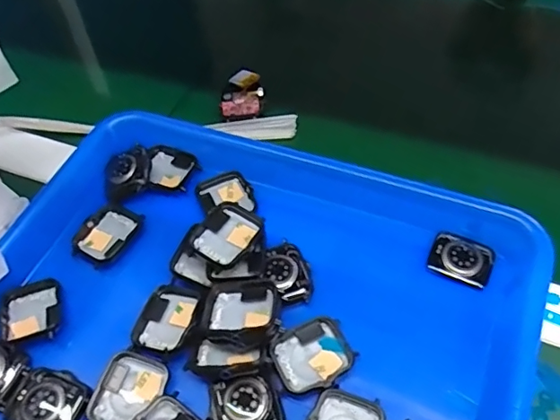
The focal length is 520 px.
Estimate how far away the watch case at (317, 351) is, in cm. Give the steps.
Endpoints: (277, 373), (346, 341)
Actual size ≈ 4.4 cm
Apparent size = √((346 − 277)² + (373 − 341)²) = 76 px
Depth = focal length × actual size ÷ apparent size = 520 × 4.4 ÷ 76 = 30.1 cm
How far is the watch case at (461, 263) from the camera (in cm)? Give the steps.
Endpoints: (430, 248), (491, 271)
Actual size ≈ 4.2 cm
Apparent size = √((491 − 430)² + (271 − 248)²) = 65 px
Depth = focal length × actual size ÷ apparent size = 520 × 4.2 ÷ 65 = 33.6 cm
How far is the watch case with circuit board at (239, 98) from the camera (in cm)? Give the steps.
Endpoints: (242, 68), (242, 119)
Actual size ≈ 4.3 cm
Apparent size = 119 − 68 = 51 px
Depth = focal length × actual size ÷ apparent size = 520 × 4.3 ÷ 51 = 43.8 cm
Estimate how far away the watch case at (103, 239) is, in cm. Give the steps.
Endpoints: (127, 209), (83, 258)
Actual size ≈ 4.6 cm
Apparent size = √((127 − 83)² + (258 − 209)²) = 66 px
Depth = focal length × actual size ÷ apparent size = 520 × 4.6 ÷ 66 = 36.2 cm
